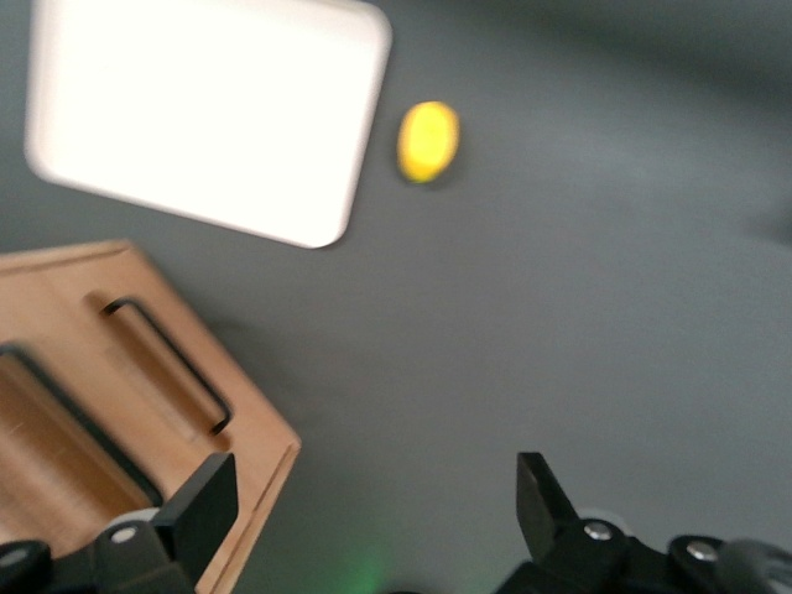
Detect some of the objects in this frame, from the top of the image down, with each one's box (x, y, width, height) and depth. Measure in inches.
1. white rectangular tray: [26, 0, 365, 248]; 21.4 in
2. yellow oval object: [397, 101, 62, 82]; 20.0 in
3. wooden drawer box: [0, 241, 299, 353]; 16.3 in

